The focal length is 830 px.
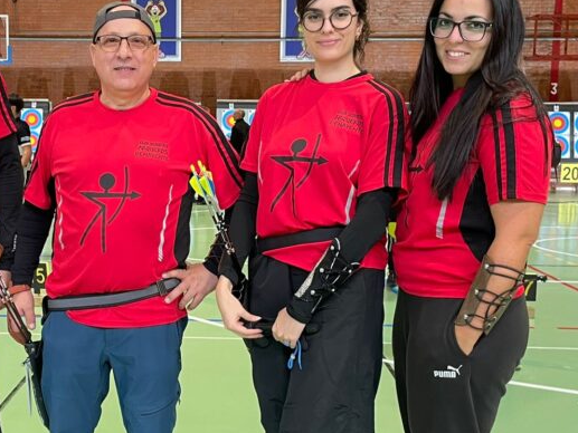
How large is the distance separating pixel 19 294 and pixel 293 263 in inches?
33.0

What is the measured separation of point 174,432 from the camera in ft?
11.8

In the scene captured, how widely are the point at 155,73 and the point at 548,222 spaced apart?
739cm

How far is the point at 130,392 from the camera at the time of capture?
221 cm

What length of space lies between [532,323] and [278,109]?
14.1ft

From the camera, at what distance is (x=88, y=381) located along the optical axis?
2.21m

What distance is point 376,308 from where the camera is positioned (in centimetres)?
199

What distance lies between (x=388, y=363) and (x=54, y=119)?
119 inches

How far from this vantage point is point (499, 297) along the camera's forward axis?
5.99 feet

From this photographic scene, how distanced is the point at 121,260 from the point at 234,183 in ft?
1.21

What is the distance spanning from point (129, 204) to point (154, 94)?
0.34m

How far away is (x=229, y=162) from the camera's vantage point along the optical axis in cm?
224

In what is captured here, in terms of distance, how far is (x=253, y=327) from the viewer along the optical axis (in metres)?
2.01

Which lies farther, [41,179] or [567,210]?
[567,210]

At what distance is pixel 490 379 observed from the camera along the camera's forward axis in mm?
1942

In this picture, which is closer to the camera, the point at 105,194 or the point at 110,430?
the point at 105,194

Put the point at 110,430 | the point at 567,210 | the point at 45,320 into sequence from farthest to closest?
the point at 567,210 > the point at 110,430 > the point at 45,320

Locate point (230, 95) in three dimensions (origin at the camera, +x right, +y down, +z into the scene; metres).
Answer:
(-1.09, -2.24, 15.36)

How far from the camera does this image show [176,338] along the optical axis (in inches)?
88.1

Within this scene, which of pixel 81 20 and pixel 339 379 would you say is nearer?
pixel 339 379

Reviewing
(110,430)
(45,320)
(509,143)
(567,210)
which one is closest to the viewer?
(509,143)

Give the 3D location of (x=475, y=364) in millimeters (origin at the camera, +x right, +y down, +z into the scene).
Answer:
(410, 332, 1912)

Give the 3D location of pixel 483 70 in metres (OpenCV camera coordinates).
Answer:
(0.42, -0.32, 1.90)
